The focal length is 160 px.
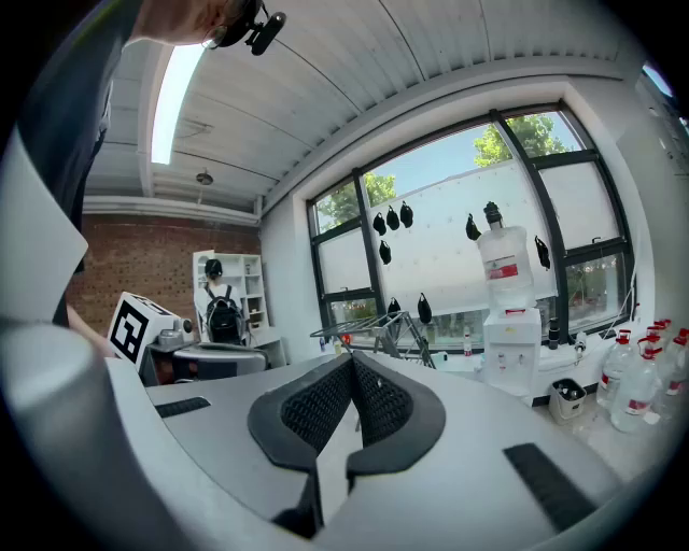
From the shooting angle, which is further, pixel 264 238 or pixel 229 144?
pixel 264 238

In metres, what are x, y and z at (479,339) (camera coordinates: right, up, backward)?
(1.119, -0.574, -1.180)

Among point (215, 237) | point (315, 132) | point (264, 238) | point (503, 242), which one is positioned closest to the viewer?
point (503, 242)

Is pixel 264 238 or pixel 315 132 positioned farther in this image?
pixel 264 238

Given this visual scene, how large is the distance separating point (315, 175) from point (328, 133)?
21.07 inches

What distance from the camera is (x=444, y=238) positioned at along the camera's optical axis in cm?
136.0

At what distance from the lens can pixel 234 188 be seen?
2.007 metres

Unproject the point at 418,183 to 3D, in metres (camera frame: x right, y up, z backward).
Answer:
(0.661, 0.939, -1.476)

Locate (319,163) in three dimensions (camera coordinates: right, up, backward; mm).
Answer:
(-423, 1382, -1753)

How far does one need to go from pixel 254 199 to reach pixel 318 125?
68.29 inches

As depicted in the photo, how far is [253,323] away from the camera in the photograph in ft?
7.389

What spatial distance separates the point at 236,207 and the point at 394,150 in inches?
105.45

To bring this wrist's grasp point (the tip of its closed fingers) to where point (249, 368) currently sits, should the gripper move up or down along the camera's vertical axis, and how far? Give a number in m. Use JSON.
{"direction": "down", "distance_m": 0.041}

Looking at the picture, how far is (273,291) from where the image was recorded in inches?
99.05

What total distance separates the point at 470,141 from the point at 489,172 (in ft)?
1.324

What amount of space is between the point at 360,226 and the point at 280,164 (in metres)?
1.411

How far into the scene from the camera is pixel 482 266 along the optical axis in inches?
46.09

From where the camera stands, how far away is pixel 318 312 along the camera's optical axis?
2.198m

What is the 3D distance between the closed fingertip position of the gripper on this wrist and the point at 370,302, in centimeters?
176.4

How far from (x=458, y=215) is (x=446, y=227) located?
153 millimetres

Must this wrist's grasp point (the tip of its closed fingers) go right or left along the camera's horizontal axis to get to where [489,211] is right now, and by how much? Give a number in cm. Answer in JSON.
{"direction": "right", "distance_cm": 75.6}

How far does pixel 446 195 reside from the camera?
1319 millimetres

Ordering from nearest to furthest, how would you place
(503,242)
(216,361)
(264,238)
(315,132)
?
(216,361) < (503,242) < (315,132) < (264,238)

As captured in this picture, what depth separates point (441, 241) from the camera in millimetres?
1373

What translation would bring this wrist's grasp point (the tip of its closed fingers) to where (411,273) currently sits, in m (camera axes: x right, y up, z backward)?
(0.581, 0.065, -1.450)

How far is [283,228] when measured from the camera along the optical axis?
2307mm
